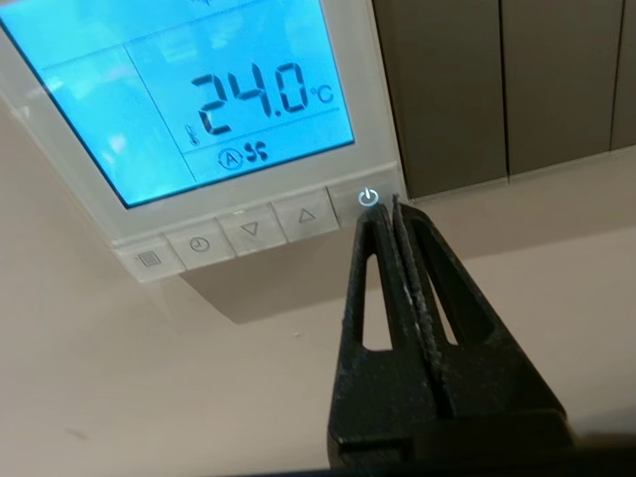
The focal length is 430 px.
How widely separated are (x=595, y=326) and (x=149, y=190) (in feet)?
0.626

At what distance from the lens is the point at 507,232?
14.9 centimetres

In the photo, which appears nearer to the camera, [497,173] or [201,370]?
[497,173]

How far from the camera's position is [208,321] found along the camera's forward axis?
0.165 meters

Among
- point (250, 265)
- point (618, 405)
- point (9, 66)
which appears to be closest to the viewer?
point (9, 66)

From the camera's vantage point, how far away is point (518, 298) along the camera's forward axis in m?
0.171

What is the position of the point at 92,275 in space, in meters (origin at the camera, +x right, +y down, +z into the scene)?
(-0.077, 0.013, 0.148)

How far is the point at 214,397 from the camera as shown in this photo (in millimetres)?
195

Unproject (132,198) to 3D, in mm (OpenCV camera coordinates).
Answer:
(-48, -10, 113)

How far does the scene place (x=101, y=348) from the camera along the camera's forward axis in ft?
0.556

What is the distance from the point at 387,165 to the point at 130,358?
132 millimetres

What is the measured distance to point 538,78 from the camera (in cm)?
10.1

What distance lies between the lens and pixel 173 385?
0.615ft

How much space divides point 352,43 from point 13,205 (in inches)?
4.33

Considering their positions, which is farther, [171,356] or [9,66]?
[171,356]

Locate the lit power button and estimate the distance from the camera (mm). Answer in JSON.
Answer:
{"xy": [368, 197], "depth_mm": 116}

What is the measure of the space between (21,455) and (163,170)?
191 mm

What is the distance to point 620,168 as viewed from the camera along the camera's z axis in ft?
0.448
